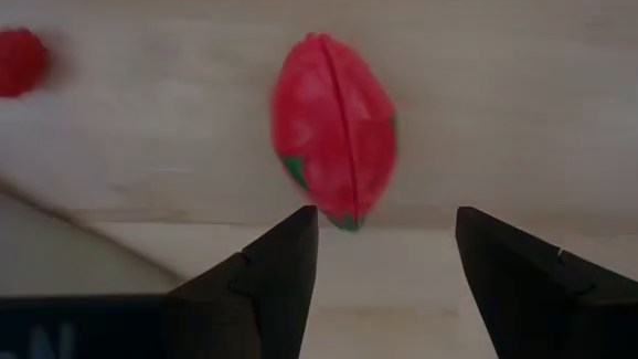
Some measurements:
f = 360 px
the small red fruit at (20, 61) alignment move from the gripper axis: 141 millimeters to the left, 46 millimeters up
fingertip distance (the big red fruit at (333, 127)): 37 millimeters
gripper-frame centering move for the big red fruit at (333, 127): 17 millimeters to the left, 26 millimeters up
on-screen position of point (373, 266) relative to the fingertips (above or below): below
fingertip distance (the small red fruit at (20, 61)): 156 millimeters
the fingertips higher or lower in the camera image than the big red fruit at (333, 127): lower
